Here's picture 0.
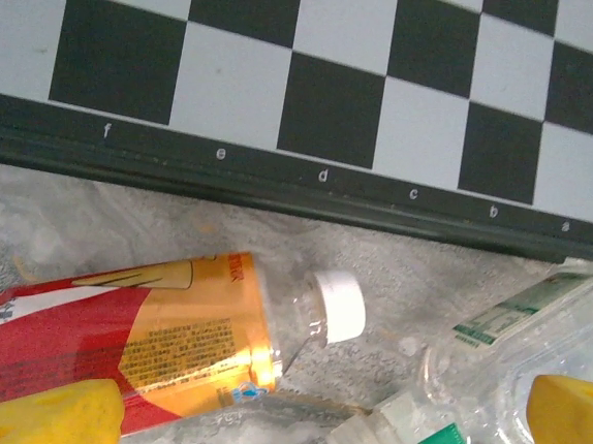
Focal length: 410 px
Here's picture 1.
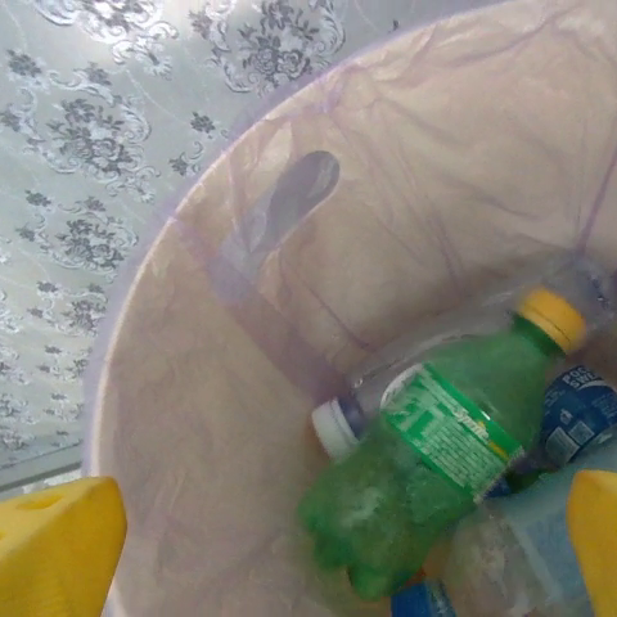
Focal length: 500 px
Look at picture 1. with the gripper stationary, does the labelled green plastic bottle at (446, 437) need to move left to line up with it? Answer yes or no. Yes
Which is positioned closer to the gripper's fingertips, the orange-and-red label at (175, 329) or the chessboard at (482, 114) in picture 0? The orange-and-red label
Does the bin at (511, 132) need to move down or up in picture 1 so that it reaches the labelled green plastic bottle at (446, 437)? Down
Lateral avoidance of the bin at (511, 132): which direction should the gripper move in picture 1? Left
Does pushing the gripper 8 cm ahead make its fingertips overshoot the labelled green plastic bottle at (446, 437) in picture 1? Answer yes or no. No
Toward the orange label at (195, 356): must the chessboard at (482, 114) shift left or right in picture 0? Left
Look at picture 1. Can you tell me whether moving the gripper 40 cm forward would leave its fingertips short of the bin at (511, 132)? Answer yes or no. No
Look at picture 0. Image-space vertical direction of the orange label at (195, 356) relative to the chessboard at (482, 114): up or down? Down
